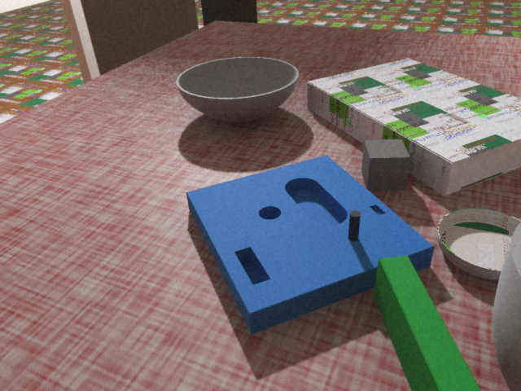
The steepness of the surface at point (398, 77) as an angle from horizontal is 0°.
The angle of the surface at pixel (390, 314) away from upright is 0°.
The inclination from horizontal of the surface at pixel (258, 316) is 90°.
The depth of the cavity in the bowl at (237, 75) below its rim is 45 mm.
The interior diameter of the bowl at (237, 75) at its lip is 144 mm.
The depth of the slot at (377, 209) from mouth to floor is 4 mm.
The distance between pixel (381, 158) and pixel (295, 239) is 119 mm.
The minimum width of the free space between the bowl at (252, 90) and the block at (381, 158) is 126 mm.
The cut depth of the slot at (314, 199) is 13 mm.
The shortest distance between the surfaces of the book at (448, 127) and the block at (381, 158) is 7 mm.
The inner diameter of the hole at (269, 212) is 18 mm.
